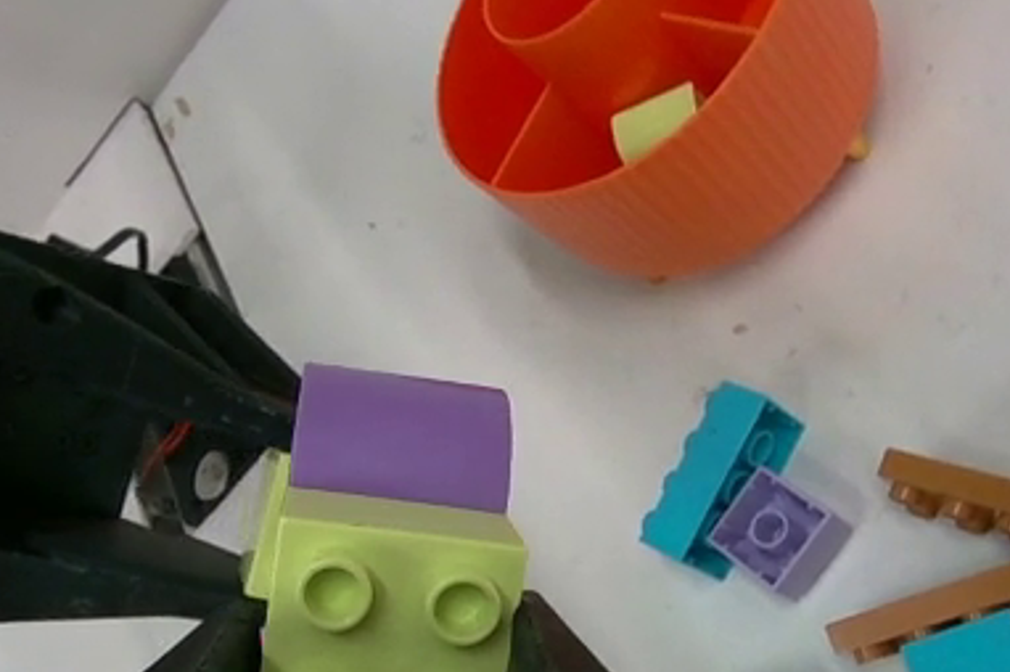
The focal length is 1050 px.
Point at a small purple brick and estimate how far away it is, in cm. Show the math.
Pixel: (773, 530)
Edge pixels: (733, 501), (825, 567)
Span in the image = √((825 - 733)² + (567 - 501)²) = 113 px
Actual span ≈ 3.7 cm
Distance = focal length · actual span / span in the image = 1050 · 3.7 / 113 = 34.4 cm
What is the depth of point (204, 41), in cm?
77.4
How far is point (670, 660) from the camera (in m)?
0.381
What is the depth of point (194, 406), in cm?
21.8
